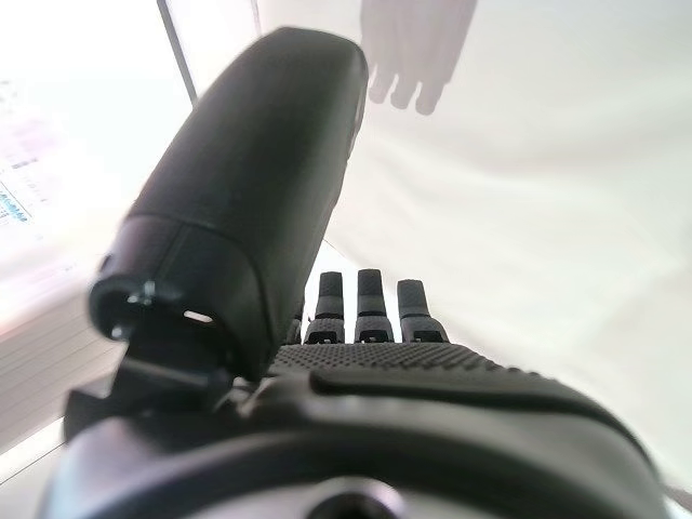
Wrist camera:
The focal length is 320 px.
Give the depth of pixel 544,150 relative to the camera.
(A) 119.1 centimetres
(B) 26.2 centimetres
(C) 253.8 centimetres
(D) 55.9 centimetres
B
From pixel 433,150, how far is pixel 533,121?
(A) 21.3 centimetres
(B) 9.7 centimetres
B
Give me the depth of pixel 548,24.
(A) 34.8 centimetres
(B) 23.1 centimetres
B
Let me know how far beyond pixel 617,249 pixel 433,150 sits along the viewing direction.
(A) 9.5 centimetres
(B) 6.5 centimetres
A
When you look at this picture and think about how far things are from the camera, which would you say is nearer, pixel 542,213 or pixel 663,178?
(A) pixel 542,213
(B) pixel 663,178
B
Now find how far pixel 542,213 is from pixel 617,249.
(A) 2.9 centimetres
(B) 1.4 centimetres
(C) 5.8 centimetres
C
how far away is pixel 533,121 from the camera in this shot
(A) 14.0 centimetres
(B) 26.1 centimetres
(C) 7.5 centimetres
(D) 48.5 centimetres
B
